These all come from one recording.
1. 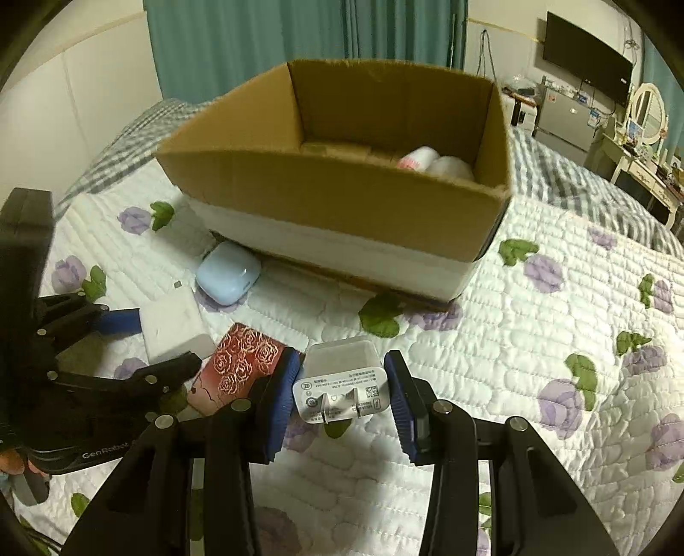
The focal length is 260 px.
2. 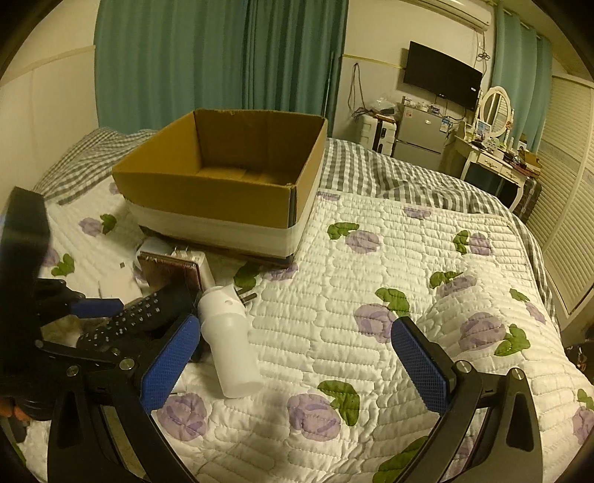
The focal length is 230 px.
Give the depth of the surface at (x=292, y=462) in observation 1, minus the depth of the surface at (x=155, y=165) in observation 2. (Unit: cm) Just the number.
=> -13.0
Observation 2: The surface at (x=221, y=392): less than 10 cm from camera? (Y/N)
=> N
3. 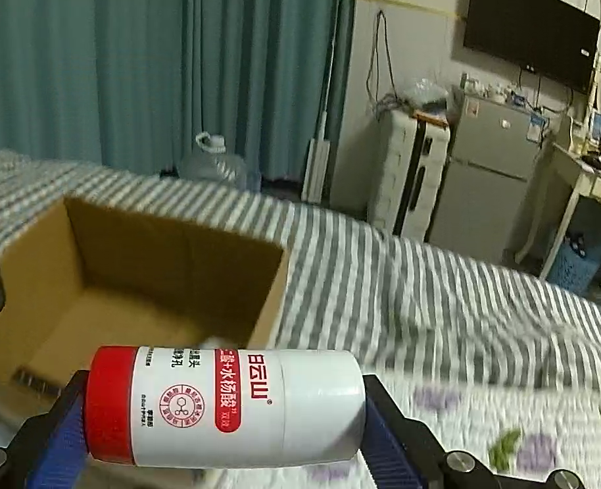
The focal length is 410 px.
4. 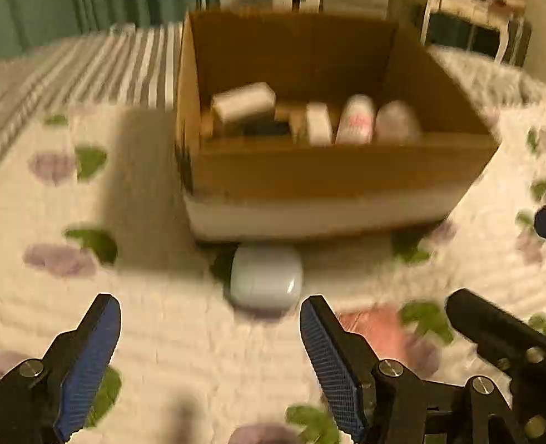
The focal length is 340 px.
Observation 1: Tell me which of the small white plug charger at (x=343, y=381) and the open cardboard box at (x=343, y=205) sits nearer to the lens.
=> small white plug charger
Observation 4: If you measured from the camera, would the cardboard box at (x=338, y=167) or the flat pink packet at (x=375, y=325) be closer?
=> cardboard box
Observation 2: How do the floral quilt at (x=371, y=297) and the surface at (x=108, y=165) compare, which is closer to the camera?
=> floral quilt at (x=371, y=297)
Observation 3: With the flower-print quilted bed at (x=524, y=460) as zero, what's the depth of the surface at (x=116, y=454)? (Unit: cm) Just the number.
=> -19.5
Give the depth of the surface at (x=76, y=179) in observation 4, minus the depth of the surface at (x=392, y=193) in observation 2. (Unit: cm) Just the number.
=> -10.4
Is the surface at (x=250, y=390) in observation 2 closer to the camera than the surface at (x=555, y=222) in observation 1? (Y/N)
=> Y
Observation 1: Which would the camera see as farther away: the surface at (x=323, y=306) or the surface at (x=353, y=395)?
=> surface at (x=323, y=306)
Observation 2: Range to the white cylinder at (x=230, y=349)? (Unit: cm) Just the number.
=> 15.5
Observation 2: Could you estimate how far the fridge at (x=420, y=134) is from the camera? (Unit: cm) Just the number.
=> 139.5
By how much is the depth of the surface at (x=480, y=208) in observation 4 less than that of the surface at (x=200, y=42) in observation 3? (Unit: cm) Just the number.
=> 171.1
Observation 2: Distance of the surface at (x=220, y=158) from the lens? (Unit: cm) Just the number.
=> 35.4
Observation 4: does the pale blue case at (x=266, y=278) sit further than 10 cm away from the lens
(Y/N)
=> Y
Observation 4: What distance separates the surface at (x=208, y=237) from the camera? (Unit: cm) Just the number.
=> 22.9
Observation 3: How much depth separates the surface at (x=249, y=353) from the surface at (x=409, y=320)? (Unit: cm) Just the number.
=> 29.8
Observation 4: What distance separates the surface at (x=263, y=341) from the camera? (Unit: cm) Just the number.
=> 21.0
